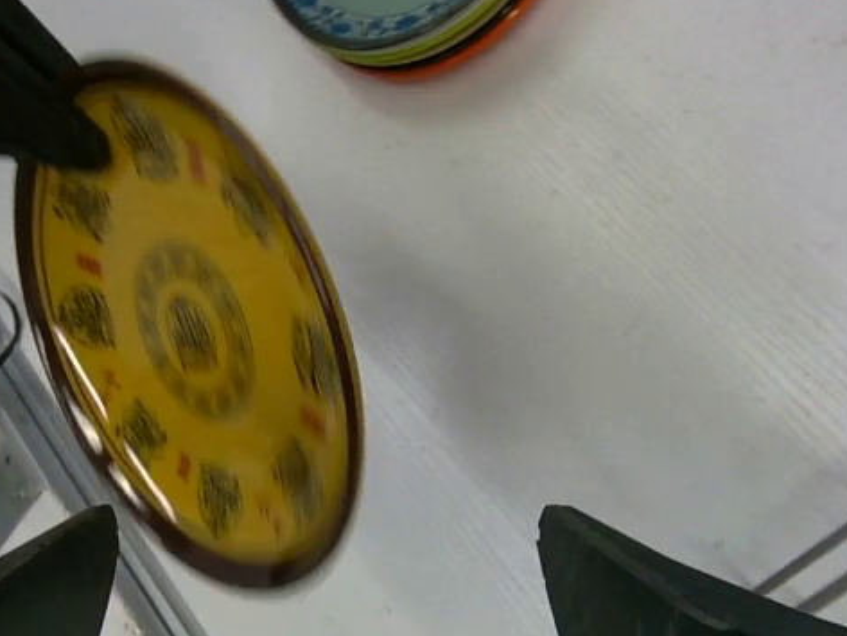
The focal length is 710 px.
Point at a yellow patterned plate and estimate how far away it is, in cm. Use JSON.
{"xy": [187, 313], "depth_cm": 21.3}
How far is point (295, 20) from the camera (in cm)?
34.2
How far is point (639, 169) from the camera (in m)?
0.315
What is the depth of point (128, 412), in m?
0.236
